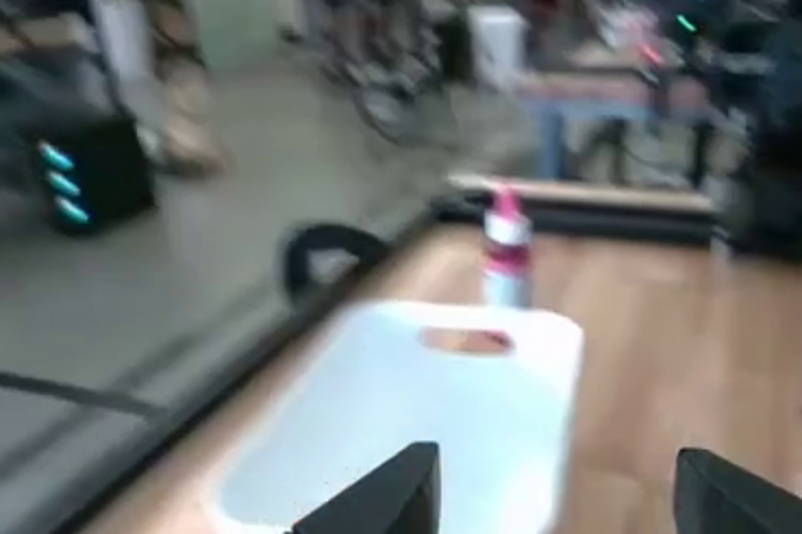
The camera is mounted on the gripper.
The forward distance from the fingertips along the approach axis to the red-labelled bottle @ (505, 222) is 431 millimeters.
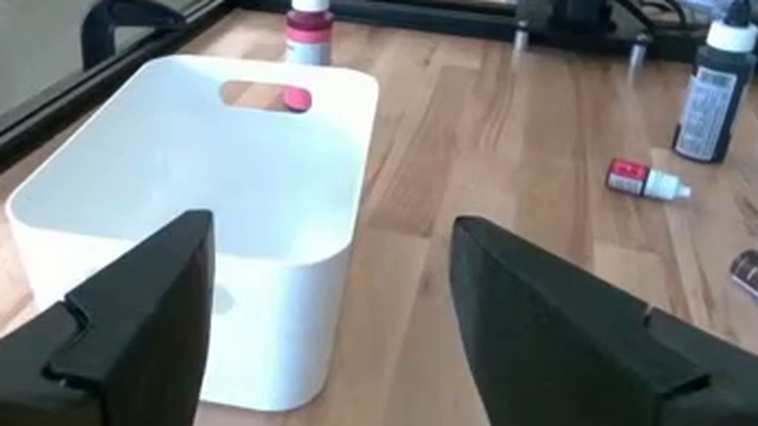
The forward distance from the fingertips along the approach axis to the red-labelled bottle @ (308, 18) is 431 millimeters.
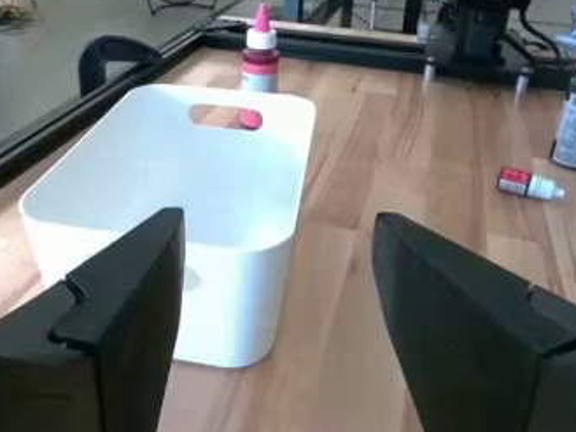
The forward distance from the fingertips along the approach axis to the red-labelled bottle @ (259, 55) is 431 millimeters.
